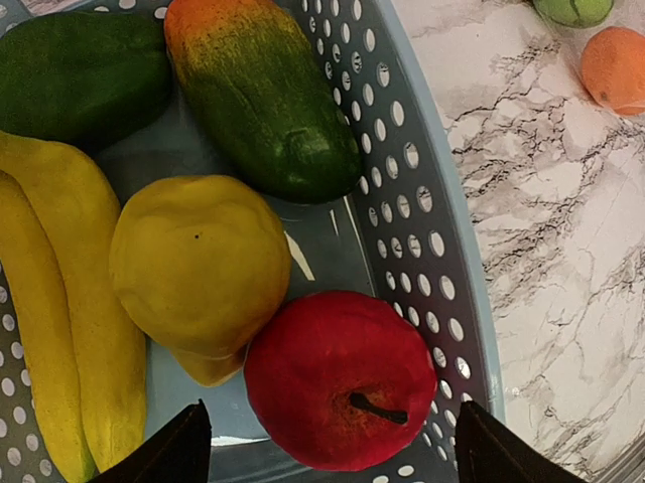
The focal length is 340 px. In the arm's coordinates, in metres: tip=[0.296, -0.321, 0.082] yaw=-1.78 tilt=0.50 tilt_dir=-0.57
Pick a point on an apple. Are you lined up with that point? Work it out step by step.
Apple: at (341, 377)
Spot straight below the gripper: (326, 412)
Gap right in the picture: about 0.005 m
Gap up in the picture: about 0.012 m
Picture right, in the arm's axes = (cos(yaw), sin(yaw)) = (cos(-1.78), sin(-1.78)) = (-0.208, -0.978)
Picture up, in the arm's axes = (-sin(yaw), cos(yaw)) = (0.978, -0.208)
Move = gap right * picture right + gap up * picture up = 0.005 * (-0.208, -0.978) + 0.012 * (0.978, -0.208) = (0.011, -0.007) m
Target = tip + move = (0.296, -0.321) + (0.011, -0.007) = (0.307, -0.328) m
Length of the move = sqrt(0.011^2 + (-0.007)^2) = 0.013 m
Lined up (within 0.02 m)? 0.013 < 0.02, so yes
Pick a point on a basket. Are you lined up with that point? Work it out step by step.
Basket: at (397, 242)
Spot straight below the gripper: (326, 412)
Gap right in the picture: about 0.034 m
Gap up in the picture: about 0.056 m
Picture right, in the arm's axes = (cos(yaw), sin(yaw)) = (cos(-1.78), sin(-1.78)) = (-0.208, -0.978)
Picture up, in the arm's axes = (-sin(yaw), cos(yaw)) = (0.978, -0.208)
Move = gap right * picture right + gap up * picture up = 0.034 * (-0.208, -0.978) + 0.056 * (0.978, -0.208) = (0.048, -0.045) m
Target = tip + move = (0.296, -0.321) + (0.048, -0.045) = (0.344, -0.366) m
Length of the move = sqrt(0.048^2 + (-0.045)^2) = 0.066 m
Lined up (within 0.02 m)? 0.066 >= 0.02, so no
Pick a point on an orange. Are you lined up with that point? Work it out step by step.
Orange: at (601, 65)
Spot straight below the gripper: (326, 412)
Gap right in the picture: about 0.228 m
Gap up in the picture: about 0.197 m
Picture right, in the arm's axes = (cos(yaw), sin(yaw)) = (cos(-1.78), sin(-1.78)) = (-0.208, -0.978)
Picture up, in the arm's axes = (-sin(yaw), cos(yaw)) = (0.978, -0.208)
Move = gap right * picture right + gap up * picture up = 0.228 * (-0.208, -0.978) + 0.197 * (0.978, -0.208) = (0.145, -0.264) m
Target = tip + move = (0.296, -0.321) + (0.145, -0.264) = (0.441, -0.585) m
Length of the move = sqrt(0.145^2 + (-0.264)^2) = 0.301 m
Lined up (within 0.02 m)? 0.301 >= 0.02, so no
